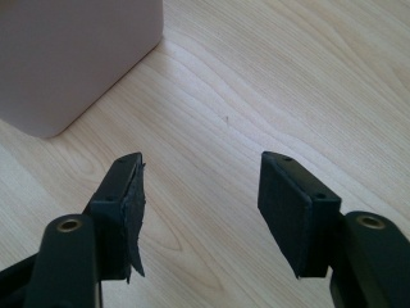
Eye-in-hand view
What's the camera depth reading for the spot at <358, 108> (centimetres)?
24.5 cm

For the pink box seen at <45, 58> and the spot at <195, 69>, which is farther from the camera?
the spot at <195, 69>

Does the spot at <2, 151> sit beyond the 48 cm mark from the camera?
no

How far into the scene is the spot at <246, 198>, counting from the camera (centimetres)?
21.8 cm

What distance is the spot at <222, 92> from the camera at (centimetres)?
23.8 cm

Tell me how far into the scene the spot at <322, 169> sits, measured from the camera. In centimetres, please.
22.9 cm

